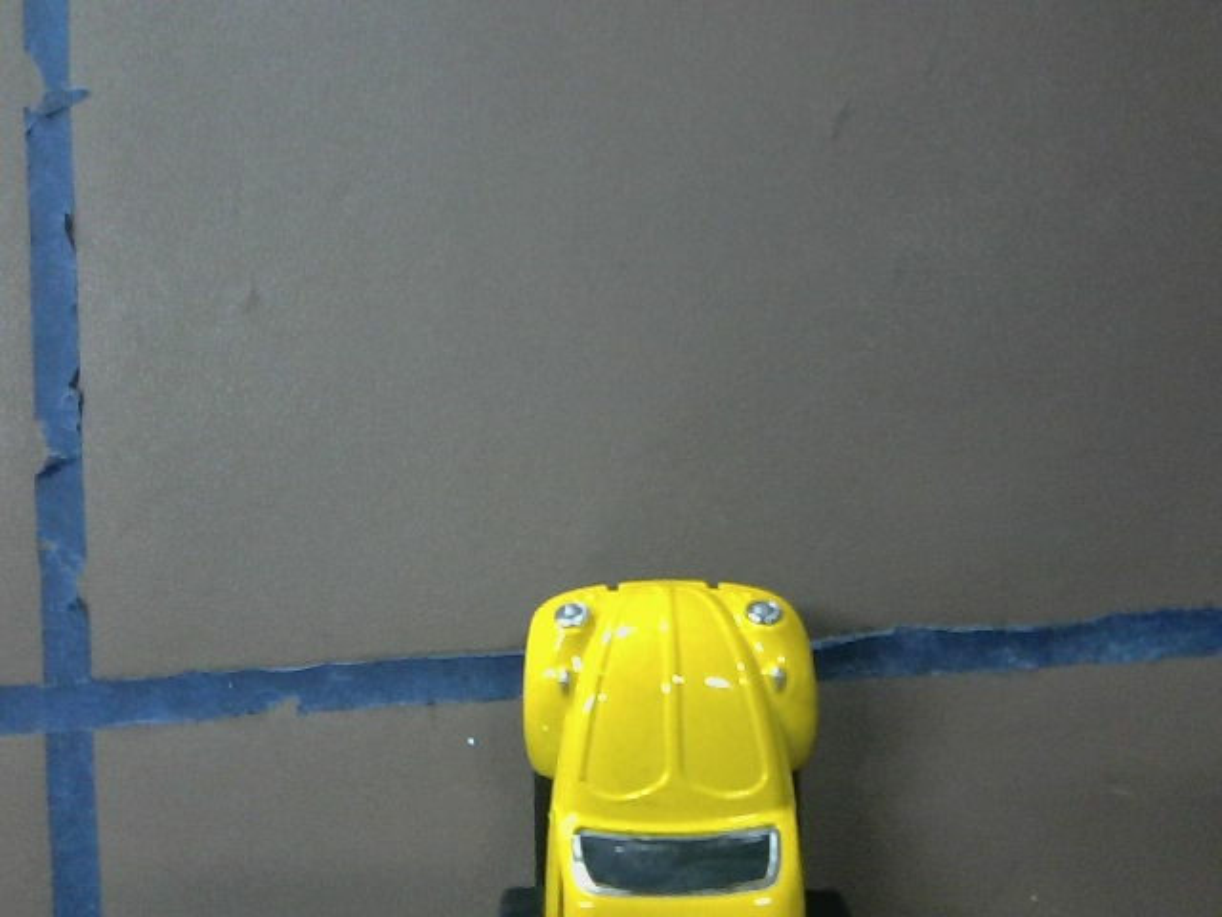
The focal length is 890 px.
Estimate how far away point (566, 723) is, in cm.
13.1
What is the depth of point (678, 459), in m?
0.175
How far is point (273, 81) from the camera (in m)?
0.184
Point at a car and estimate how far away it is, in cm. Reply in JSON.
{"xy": [673, 715], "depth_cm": 12.5}
